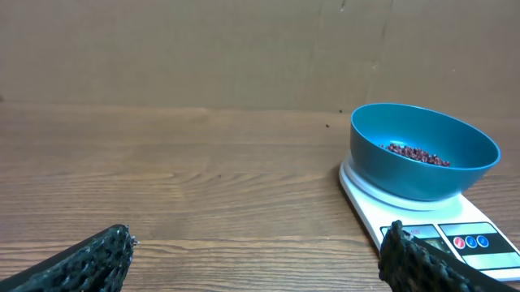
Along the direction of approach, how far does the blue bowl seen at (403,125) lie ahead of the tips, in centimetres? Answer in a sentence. Ignoring sideways offset, the blue bowl seen at (403,125) is ahead of the fingertips along the tool axis by 30.7 centimetres.
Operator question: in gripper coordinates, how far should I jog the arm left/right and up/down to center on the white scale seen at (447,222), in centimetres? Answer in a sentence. In the gripper's own frame, pointing the fingers straight at the white scale seen at (447,222) calls for a shift of 21.9 centimetres right and 14.3 centimetres down.
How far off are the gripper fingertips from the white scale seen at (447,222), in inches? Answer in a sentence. Measured at the fingertips, my distance to the white scale seen at (447,222) is 12.2 inches.
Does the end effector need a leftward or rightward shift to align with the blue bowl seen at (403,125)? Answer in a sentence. For alignment with the blue bowl seen at (403,125), the direction of travel is right.
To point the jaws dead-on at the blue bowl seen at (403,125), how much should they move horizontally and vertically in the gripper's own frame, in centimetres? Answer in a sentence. The alignment correction needed for the blue bowl seen at (403,125) in gripper coordinates is 21.9 centimetres right and 7.6 centimetres down.
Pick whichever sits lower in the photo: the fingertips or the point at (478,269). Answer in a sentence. The point at (478,269) is lower in the photo.
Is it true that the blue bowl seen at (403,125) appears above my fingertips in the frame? Yes.
